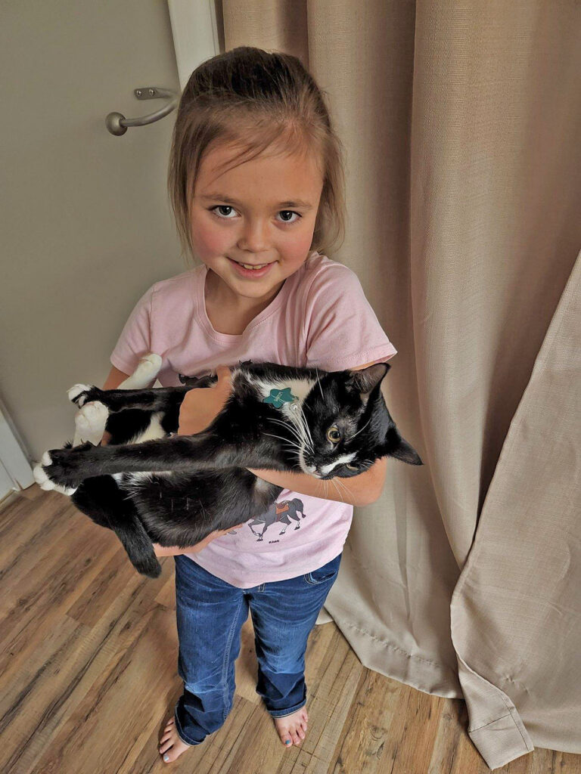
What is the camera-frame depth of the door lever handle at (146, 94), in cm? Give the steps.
Edge pixels: (105, 123), (178, 94)
Physical size across the view: about 16.1 cm
Size in pixels = sqrt((178 - 105)^2 + (123 - 94)^2) = 79 px
Focal length: about 450 px
Depth = focal length * physical size / size in pixels = 450 * 16.1 / 79 = 91.7 cm
